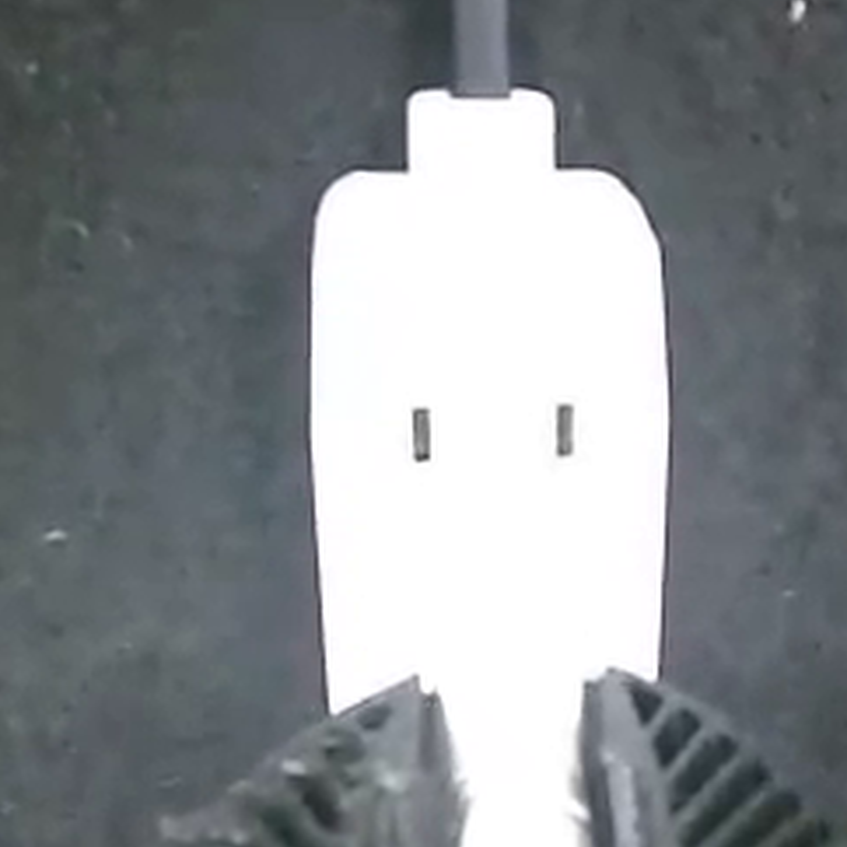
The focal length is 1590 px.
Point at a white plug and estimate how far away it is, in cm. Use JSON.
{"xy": [488, 281], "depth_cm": 13.4}
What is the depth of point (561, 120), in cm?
13.5
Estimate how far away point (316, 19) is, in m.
0.130
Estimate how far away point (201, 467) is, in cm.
14.6
